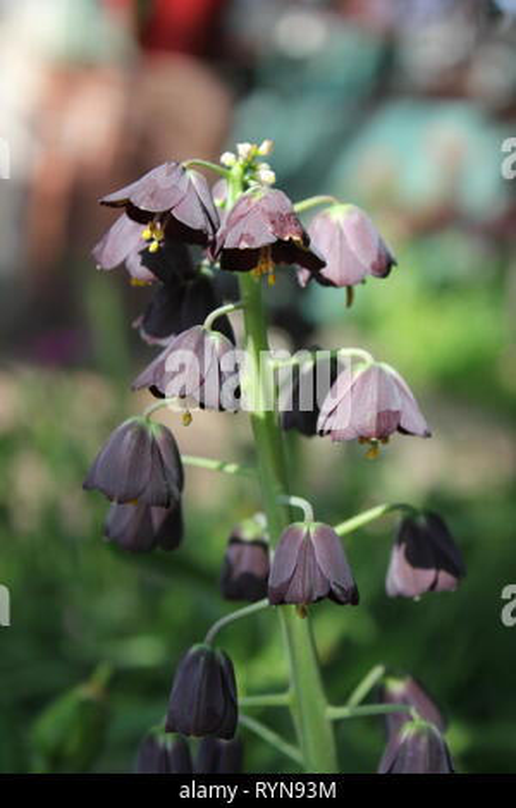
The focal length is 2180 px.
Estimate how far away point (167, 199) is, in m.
0.45
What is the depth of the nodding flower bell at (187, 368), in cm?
44.2
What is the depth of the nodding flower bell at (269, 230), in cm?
44.1
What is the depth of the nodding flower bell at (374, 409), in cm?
44.9
